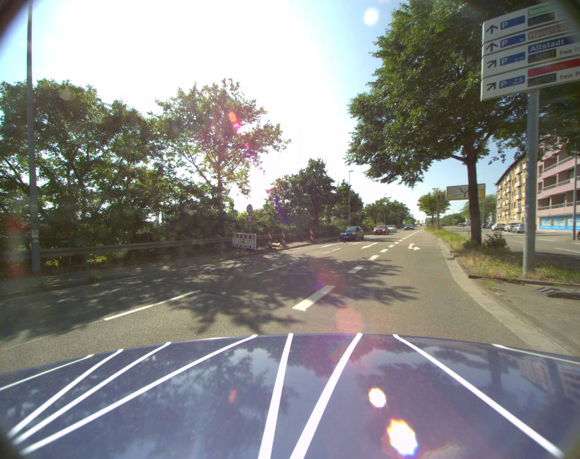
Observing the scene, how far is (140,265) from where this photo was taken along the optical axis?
8808 millimetres

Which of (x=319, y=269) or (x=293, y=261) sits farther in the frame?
(x=293, y=261)

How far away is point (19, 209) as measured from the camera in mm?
7819

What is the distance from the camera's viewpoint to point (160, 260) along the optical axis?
9.79 m

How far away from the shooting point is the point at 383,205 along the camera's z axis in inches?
2537

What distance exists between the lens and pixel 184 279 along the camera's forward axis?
7104 millimetres

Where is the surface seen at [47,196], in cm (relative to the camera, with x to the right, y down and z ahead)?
(-1063, -155, 891)

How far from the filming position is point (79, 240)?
25.9 ft

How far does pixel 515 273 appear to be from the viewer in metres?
6.06

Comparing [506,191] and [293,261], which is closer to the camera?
[293,261]

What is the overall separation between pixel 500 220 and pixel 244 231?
277 feet

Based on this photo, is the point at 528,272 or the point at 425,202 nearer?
the point at 528,272

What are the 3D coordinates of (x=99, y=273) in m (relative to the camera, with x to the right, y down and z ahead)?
(-7.17, 1.55, 7.59)

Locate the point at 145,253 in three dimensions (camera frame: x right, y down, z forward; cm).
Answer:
(-702, 106, 984)

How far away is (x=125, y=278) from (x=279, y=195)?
2008cm

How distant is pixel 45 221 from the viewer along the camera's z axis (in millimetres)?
7993

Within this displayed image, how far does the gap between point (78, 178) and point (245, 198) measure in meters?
10.3

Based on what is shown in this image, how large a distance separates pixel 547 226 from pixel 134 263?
172 feet

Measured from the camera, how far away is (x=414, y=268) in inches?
306

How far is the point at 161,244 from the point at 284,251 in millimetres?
7490

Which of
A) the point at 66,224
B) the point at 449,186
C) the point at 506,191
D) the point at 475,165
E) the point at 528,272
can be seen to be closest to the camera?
the point at 528,272

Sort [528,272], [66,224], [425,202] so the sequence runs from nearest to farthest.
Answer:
[528,272]
[66,224]
[425,202]

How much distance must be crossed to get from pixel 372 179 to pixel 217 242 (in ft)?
36.7
